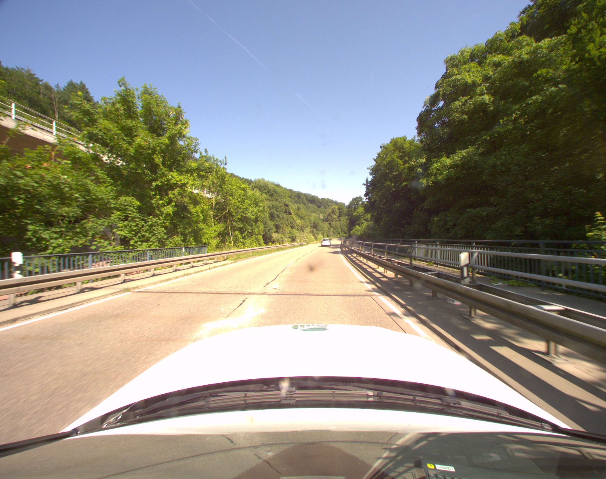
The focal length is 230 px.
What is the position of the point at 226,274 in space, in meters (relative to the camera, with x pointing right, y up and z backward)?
(-3.48, -1.55, -9.73)

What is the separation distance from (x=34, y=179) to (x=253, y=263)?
9316mm

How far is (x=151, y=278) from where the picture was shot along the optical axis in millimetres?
8226

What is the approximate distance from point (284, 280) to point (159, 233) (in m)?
7.97

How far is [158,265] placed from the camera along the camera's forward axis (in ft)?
28.5

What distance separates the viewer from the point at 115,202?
10.2 meters

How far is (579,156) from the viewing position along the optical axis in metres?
10.2

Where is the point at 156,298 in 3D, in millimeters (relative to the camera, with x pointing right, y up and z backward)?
(-3840, -1520, -5786)

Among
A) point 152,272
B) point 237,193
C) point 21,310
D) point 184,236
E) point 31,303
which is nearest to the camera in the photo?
point 21,310

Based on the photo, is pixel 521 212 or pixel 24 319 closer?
pixel 24 319

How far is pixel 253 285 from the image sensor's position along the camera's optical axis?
743 cm

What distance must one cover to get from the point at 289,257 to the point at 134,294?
12398 millimetres

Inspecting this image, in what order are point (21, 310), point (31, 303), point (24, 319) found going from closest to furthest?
point (24, 319) → point (21, 310) → point (31, 303)

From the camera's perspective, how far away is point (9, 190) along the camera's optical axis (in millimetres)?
6821

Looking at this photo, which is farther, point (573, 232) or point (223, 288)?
point (573, 232)

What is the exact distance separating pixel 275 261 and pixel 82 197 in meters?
9.86

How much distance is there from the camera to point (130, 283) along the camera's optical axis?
23.9ft

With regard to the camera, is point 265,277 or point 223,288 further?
point 265,277

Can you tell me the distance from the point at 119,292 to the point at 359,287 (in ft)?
23.0

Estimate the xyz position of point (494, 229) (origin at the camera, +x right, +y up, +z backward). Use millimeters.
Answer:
(11287, 540, -13638)

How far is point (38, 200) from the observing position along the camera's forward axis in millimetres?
7389

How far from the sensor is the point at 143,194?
11598mm

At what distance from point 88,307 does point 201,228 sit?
480 inches
